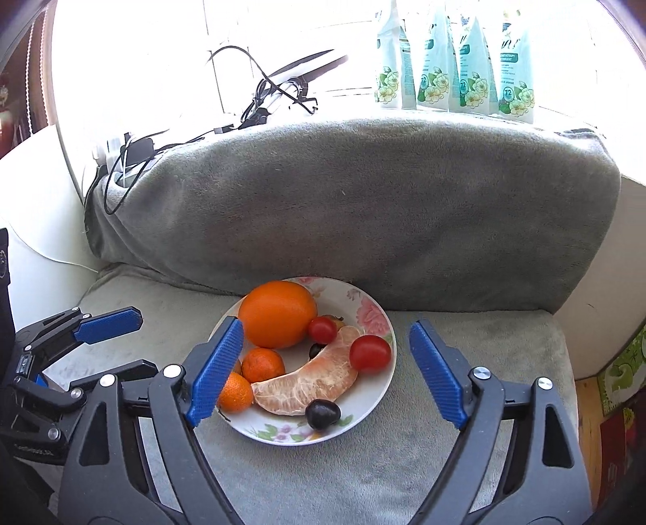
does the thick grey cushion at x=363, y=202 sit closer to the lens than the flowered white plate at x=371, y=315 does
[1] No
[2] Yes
2
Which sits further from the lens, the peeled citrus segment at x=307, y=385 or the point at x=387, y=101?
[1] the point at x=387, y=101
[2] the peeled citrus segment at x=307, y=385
1
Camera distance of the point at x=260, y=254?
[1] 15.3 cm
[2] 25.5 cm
2
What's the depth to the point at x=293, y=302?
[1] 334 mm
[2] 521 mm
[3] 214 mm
3
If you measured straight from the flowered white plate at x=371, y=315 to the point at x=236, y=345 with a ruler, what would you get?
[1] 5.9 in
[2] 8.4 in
1
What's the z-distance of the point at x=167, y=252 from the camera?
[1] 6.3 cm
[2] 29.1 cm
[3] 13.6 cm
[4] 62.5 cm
2
